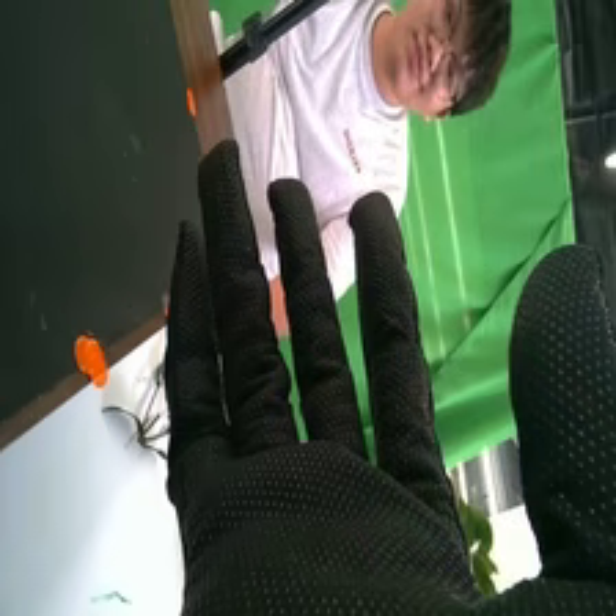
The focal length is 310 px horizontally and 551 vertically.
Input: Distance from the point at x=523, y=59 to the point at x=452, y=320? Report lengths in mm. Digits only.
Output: 745
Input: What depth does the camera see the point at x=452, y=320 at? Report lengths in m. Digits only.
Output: 1.504
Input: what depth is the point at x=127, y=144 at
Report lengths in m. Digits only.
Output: 0.252
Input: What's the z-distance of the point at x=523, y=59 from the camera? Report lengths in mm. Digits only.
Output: 1416
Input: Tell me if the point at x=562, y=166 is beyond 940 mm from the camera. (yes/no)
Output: Yes
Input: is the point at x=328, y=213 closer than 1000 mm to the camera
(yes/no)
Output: Yes
